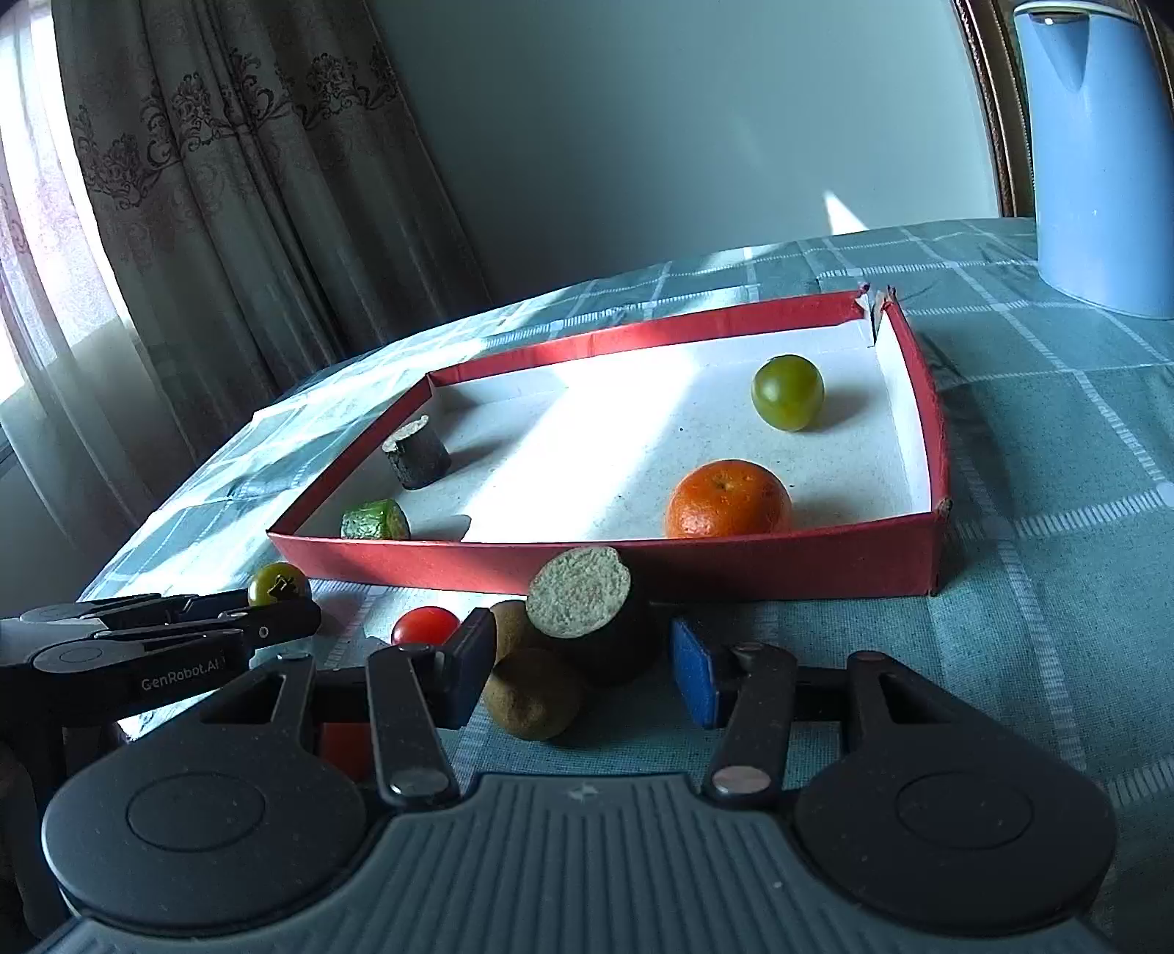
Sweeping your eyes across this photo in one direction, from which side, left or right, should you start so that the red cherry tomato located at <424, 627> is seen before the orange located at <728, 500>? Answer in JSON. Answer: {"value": "left"}
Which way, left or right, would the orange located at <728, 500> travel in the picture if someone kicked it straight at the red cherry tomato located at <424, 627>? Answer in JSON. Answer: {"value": "left"}
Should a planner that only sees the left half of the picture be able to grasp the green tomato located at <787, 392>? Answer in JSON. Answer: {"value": "no"}
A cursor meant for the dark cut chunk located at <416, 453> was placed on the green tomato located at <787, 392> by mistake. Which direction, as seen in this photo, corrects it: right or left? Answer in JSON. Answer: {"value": "left"}
